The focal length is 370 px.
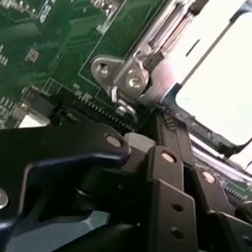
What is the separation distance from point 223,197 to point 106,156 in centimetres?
4.2

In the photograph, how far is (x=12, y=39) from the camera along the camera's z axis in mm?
145

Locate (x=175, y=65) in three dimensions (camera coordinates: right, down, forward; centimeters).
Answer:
(1.9, -2.3, 14.2)

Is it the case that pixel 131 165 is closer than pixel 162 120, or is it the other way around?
pixel 131 165

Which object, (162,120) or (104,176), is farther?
(162,120)

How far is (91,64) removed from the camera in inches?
5.87

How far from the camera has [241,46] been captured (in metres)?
0.14

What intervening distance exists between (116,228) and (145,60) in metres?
0.07

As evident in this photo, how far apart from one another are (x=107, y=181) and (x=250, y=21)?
0.08m

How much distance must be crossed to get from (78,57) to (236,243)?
9.4 centimetres

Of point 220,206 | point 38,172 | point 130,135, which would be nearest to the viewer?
point 38,172

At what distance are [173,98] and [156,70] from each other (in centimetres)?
1.4

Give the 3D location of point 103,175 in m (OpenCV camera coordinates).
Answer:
(-0.007, 0.015, 0.109)

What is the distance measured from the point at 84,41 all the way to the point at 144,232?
87 millimetres

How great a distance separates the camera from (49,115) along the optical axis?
14.2cm

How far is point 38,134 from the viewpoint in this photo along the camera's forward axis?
102mm

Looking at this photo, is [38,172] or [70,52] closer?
[38,172]

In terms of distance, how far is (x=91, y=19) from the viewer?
0.465ft

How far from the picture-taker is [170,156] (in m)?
0.13

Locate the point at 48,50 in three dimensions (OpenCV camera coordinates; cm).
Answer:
(-3.0, -2.9, 14.7)

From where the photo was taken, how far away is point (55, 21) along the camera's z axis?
142mm

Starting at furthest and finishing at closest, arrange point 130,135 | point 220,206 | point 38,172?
1. point 130,135
2. point 220,206
3. point 38,172

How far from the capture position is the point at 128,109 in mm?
155
